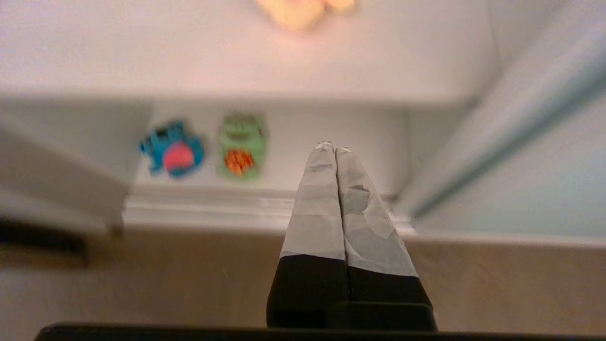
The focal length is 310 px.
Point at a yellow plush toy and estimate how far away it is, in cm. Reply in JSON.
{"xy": [295, 14], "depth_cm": 38.7}
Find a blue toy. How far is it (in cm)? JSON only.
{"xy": [173, 148], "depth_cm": 78.1}
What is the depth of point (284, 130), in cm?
86.5
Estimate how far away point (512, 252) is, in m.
0.802
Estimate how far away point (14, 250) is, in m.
0.646
